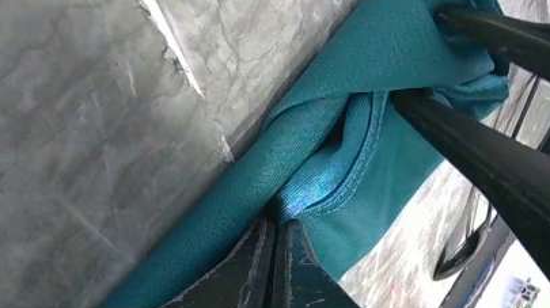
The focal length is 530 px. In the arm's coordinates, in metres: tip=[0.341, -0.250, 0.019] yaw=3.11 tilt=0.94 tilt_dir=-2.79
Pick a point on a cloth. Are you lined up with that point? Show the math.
Cloth: pixel (337, 162)
Going straight down, the gripper lands at: (254, 215)
Error right in the picture ≈ 0.015 m
Error up in the picture ≈ 0.018 m
Picture right, in the arm's axes = (cos(yaw), sin(yaw)) = (cos(3.11), sin(3.11)) = (-1.000, 0.032)
Picture up, in the arm's axes = (-sin(yaw), cos(yaw)) = (-0.032, -1.000)
Move = error right × picture right + error up × picture up = 0.015 × (-1.000, 0.032) + 0.018 × (-0.032, -1.000) = (-0.016, -0.018) m
New position = tip + move = (0.341, -0.250) + (-0.016, -0.018) = (0.325, -0.268) m
Length of the move = √((-0.016)² + (-0.018)²) = 0.024 m
Lined up (within 0.02 m)? 0.024 ≥ 0.02, so no
